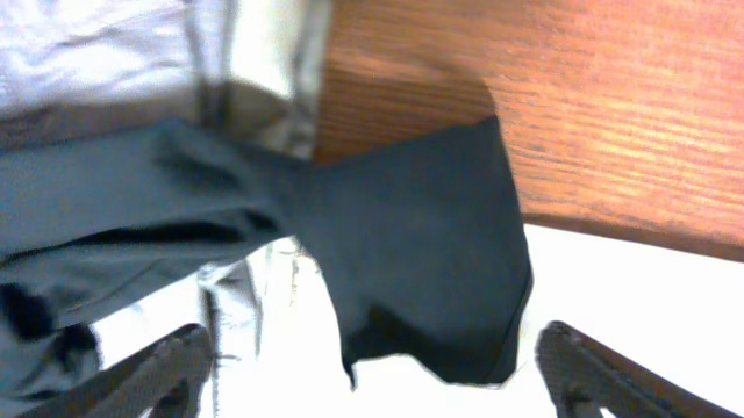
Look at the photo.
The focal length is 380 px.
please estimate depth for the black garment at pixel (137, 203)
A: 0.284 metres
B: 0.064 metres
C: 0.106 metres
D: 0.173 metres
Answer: D
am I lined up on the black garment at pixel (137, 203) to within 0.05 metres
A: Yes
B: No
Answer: B
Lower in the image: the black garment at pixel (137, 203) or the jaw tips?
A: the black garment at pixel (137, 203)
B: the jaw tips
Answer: B
